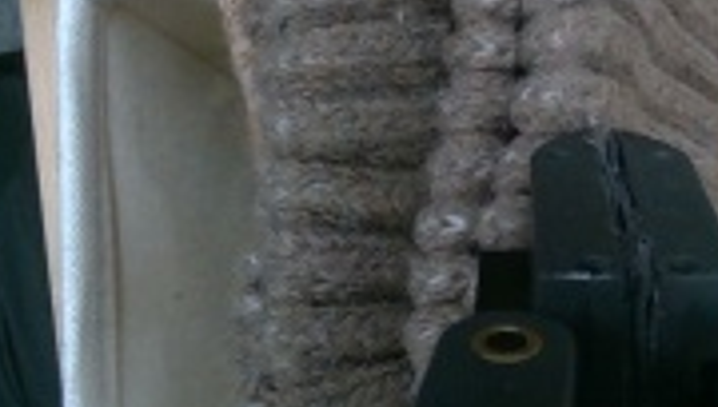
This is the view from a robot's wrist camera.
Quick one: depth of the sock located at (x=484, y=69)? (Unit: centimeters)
11.0 centimeters
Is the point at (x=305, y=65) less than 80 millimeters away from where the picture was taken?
No
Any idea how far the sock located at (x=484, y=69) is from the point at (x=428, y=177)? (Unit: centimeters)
1.6 centimeters
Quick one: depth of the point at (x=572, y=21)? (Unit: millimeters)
103 millimeters
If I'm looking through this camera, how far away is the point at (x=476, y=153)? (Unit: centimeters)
10.7 centimeters
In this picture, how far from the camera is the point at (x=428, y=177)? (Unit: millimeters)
114 millimeters
